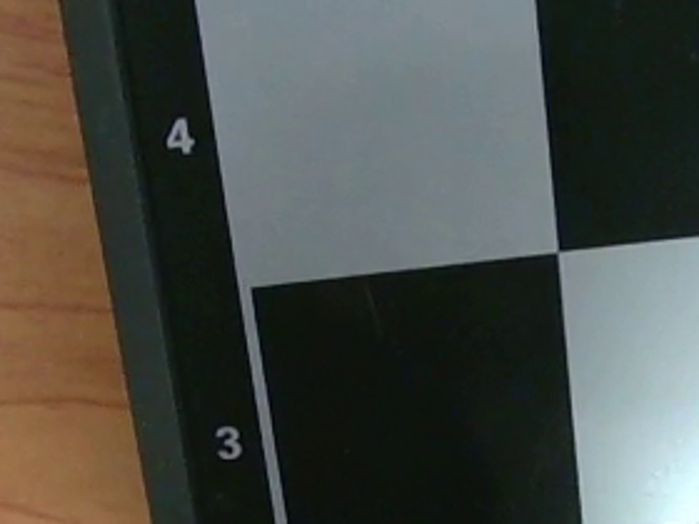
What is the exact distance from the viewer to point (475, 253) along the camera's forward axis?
0.10 metres

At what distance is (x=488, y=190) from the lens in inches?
3.86

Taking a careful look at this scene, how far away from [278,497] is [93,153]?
40 mm

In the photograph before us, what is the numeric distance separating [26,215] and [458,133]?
5.2cm

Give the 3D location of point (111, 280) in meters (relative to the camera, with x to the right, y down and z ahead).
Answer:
(-0.024, 0.002, 0.103)

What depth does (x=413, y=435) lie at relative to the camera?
10.2 centimetres

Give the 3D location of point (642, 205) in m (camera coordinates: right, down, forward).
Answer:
(0.030, -0.006, 0.097)

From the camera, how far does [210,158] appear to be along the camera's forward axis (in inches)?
3.92

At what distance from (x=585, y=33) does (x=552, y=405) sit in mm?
38

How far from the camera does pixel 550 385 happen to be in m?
0.10

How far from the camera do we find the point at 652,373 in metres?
0.10

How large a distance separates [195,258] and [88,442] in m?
0.03

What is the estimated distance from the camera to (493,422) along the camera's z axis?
3.97 inches

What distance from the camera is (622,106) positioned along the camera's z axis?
0.10 m

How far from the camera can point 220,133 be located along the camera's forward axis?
0.326 ft

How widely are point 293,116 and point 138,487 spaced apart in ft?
0.17

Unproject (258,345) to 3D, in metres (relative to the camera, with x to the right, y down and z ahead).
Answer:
(-0.009, 0.009, 0.102)

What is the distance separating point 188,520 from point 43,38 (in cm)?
5.5
